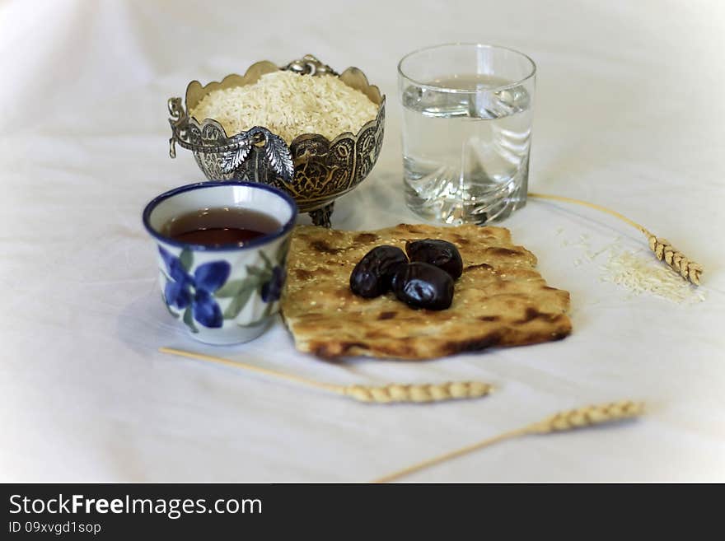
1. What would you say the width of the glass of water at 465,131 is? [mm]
77 millimetres
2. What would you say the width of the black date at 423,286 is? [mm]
24 millimetres
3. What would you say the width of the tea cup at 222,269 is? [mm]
82 millimetres
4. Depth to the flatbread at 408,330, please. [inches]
29.5 inches
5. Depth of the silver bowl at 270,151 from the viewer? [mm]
801 millimetres
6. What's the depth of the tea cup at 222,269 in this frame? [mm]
720 millimetres
